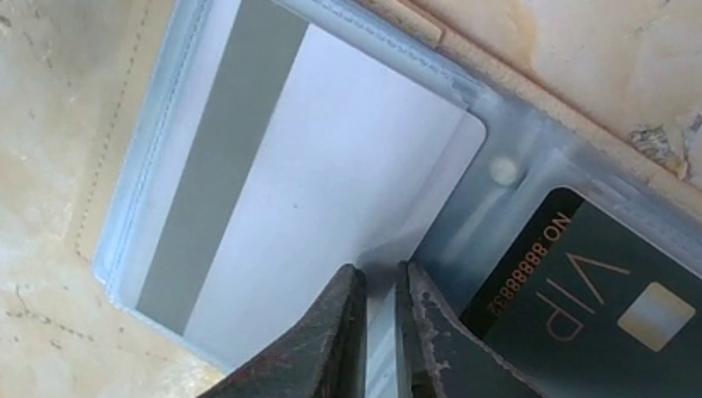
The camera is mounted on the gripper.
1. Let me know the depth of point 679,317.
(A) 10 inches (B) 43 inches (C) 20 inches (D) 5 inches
(D) 5 inches
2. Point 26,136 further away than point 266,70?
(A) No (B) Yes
(B) Yes
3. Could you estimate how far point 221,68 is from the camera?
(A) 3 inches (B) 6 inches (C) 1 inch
(B) 6 inches
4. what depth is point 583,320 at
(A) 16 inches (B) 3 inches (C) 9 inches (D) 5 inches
(D) 5 inches
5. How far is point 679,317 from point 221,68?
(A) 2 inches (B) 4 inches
(B) 4 inches
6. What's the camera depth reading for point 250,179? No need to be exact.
6 inches
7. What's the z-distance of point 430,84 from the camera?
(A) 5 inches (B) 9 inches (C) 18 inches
(A) 5 inches
